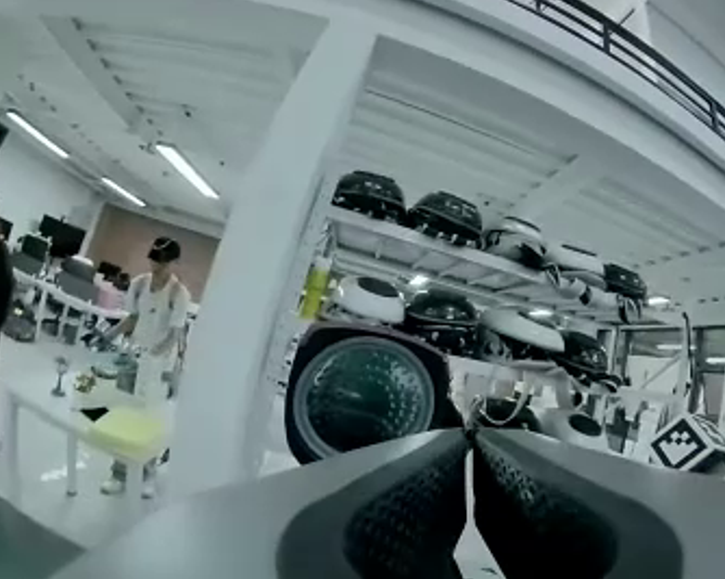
Question: From the camera's viewpoint, is the point at (350, 397) closer in than point (600, 322)? Reply YES or NO.
Answer: YES

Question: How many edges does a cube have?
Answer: A cube has 12 edges.

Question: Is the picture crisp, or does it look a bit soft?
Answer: It looks a bit soft, with fine details blurred.

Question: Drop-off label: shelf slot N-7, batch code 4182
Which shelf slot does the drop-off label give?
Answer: Slot N-7

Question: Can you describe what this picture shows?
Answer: A gripper's dark-padded jaws are in front of a bright white indoor space with shelves of black and white rounded items, a large white pillar, and a person standing by a table on the left.

